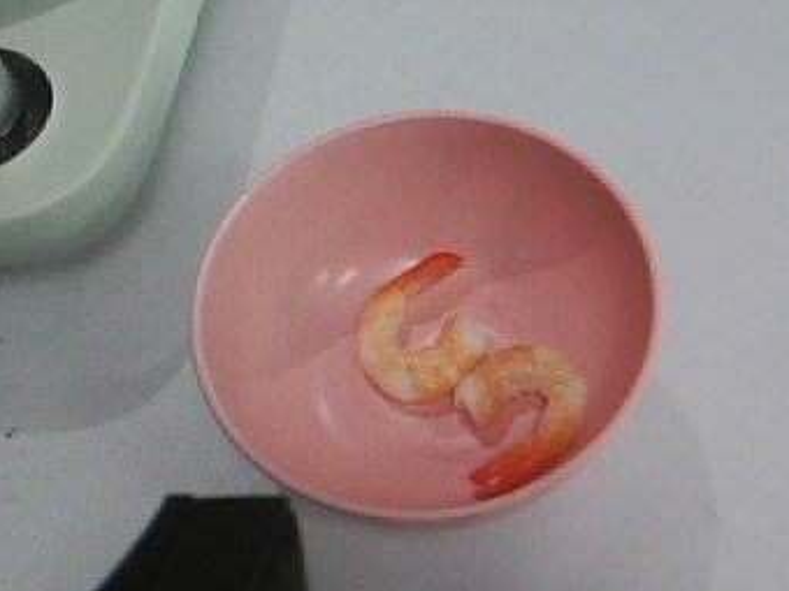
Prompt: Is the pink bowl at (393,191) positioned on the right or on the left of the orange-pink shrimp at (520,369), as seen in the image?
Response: left

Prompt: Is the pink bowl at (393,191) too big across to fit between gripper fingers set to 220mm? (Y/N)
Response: N

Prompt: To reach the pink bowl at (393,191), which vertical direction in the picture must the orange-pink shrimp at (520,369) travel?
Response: up

